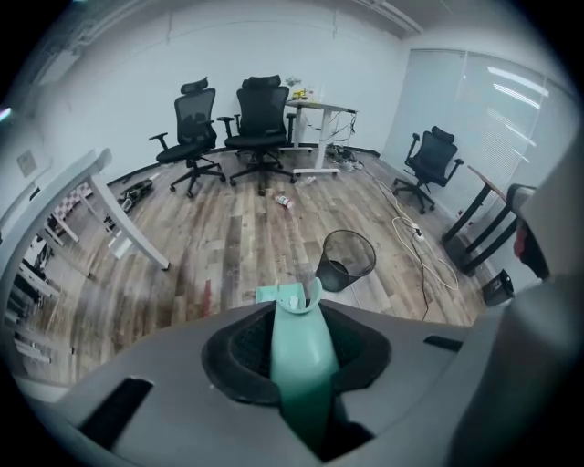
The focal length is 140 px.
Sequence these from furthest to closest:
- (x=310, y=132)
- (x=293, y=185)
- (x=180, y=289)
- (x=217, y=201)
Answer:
(x=310, y=132)
(x=293, y=185)
(x=217, y=201)
(x=180, y=289)

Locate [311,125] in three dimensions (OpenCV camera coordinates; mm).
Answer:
(319, -1853, 1992)

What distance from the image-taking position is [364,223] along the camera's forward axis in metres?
1.06

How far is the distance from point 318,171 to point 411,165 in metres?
1.10

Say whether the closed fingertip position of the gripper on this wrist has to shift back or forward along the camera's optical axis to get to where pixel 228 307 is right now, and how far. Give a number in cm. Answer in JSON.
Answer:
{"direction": "forward", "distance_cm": 49.7}

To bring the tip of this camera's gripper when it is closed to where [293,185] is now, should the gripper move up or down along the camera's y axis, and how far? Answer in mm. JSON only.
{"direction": "up", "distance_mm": 540}

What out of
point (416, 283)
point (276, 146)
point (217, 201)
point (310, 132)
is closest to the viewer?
point (416, 283)

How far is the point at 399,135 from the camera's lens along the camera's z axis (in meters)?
1.86

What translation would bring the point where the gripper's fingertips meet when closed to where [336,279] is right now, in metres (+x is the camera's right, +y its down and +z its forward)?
(0.181, 0.148, 0.462)

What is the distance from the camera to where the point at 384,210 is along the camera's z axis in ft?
3.97

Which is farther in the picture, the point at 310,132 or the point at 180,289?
the point at 310,132

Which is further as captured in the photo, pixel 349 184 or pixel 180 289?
pixel 349 184

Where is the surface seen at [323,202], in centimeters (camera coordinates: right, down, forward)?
(27.1, -27.3, 119.0)

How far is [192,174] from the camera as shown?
1202 millimetres

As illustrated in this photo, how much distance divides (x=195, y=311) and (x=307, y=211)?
39.43 inches

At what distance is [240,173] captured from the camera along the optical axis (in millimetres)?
1264

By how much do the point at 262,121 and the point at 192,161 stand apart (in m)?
0.84

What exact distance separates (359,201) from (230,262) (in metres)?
1.24

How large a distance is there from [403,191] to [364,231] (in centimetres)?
127.7

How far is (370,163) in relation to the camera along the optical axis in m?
2.09

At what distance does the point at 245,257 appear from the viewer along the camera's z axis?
2.614 feet

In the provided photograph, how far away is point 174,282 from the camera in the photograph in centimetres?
64.6

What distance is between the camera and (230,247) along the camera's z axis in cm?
83.2

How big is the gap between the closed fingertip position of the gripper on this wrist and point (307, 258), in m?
0.72

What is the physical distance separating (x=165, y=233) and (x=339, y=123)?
2942 mm

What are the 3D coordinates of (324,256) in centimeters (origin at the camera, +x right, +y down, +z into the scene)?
(12.8, 9.5, 54.9)

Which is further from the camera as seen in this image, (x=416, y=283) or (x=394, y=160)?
(x=394, y=160)
